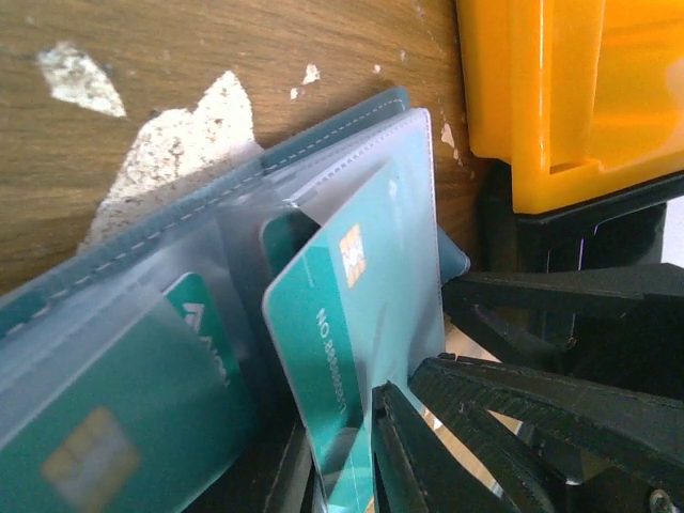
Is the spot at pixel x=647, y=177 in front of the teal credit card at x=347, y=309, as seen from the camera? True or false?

False.

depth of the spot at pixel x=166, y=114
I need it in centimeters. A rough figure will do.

6

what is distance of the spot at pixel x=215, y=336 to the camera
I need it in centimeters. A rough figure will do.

7

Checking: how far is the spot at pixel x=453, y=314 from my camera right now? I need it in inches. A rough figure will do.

6

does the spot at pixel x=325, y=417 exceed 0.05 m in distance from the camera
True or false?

True.

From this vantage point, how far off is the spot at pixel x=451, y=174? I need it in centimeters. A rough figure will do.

16

